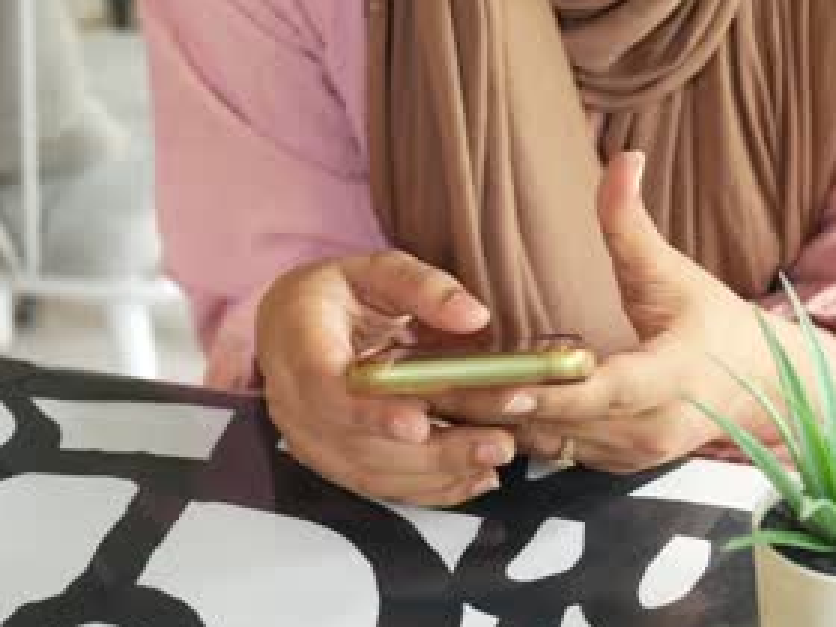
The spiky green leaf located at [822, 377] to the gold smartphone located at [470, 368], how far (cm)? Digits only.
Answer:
18.6
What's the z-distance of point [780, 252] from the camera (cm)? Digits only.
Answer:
160.1
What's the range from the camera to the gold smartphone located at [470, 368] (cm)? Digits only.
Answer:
127.1
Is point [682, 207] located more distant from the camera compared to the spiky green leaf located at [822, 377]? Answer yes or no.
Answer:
Yes
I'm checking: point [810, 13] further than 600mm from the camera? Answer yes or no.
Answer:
Yes
